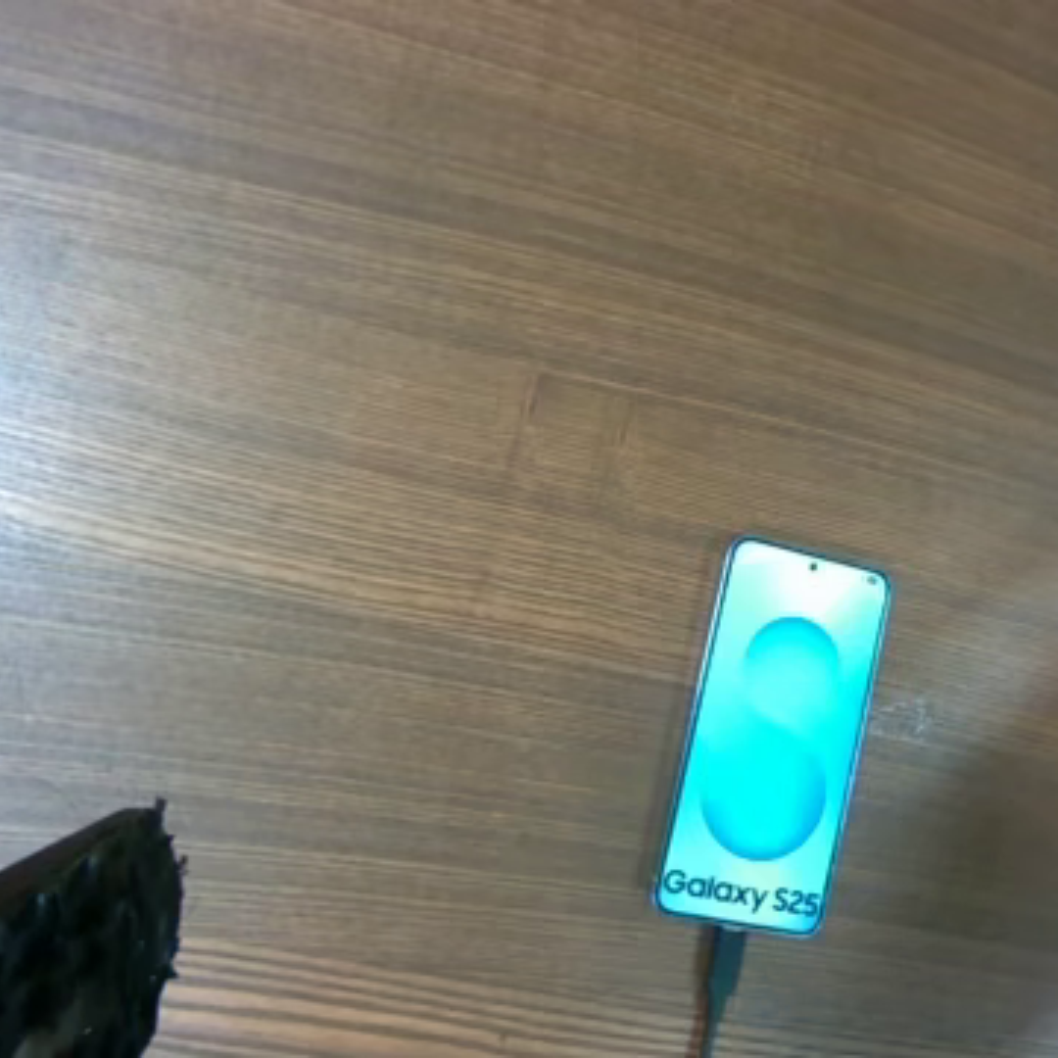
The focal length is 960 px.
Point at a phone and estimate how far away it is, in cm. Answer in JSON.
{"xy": [797, 627], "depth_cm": 37.5}
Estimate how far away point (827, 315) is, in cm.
39.5
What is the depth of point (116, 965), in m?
0.09
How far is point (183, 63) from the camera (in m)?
0.34
